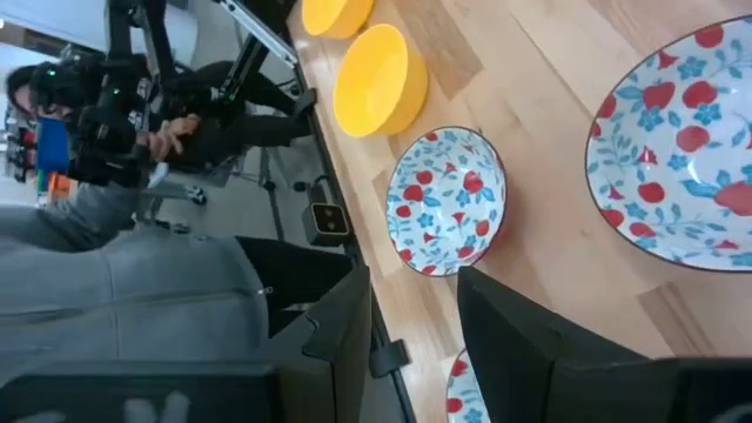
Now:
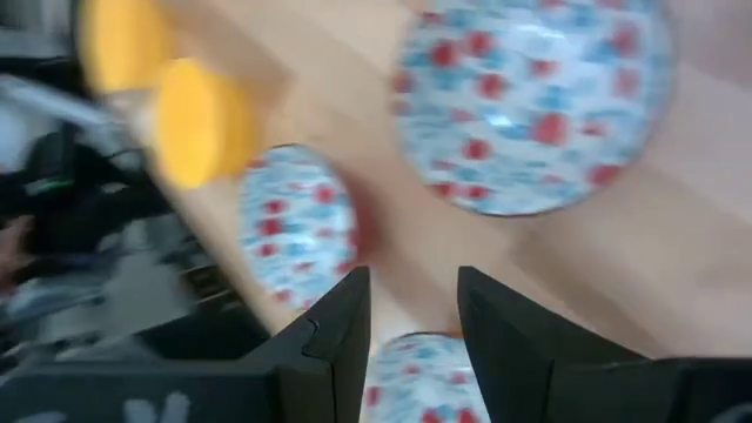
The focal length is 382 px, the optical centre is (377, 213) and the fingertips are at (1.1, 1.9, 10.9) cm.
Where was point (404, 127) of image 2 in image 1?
[592, 149]
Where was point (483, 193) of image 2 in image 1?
[649, 233]
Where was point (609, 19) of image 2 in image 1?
out of view
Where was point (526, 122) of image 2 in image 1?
[715, 183]
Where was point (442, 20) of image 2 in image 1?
[674, 64]
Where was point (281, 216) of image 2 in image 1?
[426, 188]
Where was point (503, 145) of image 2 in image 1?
[682, 196]
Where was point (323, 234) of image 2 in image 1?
[458, 216]
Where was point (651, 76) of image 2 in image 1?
out of view
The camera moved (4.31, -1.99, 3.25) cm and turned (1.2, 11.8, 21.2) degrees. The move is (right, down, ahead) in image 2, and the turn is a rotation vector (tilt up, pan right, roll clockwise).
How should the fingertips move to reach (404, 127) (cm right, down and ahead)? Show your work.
Same point in image 1: (592, 149)
Lens distortion: small
Corrected for the turn = (592, 149) rotated by (-1.2, -11.8, -21.2) degrees = (467, 108)
Parallax in x = 467 - 404 = 63 px
Pixels from centre = 467 - 377 = 90 px
Depth = (focal length * move right - pixels from centre * move ahead) / parallax = (382 * 4.31 - 90 * 3.25) / 63 = (1646.42 - 292.5) / 63 = 1353.92 / 63 = 21.5 cm
Right of the camera = (x - centre x) * depth / focal length = (404 - 377) * 21.5 / 382 = 1.5 cm
Down from the camera = (y - centre y) * depth / focal length = (127 - 213) * 21.5 / 382 = -4.8 cm
From the fingertips = (right, down, depth) - fingertips = (1.5, -4.8, 21.5) - (1.1, 1.9, 10.9) = (0.4, -6.7, 10.6) cm
Is that point where the fingertips would close? no
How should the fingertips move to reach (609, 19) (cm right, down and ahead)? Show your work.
Same point in image 1: out of view, so can't triangulate
Depth by eye ≈ 17.2 cm
Right of the camera ≈ 10.6 cm
Down from the camera ≈ -8.9 cm
From the fingertips = (right, down, depth) - fingertips = (10.6, -8.9, 17.2) - (1.1, 1.9, 10.9) = (9.5, -10.8, 6.3) cm
Is that point where the fingertips would close? no
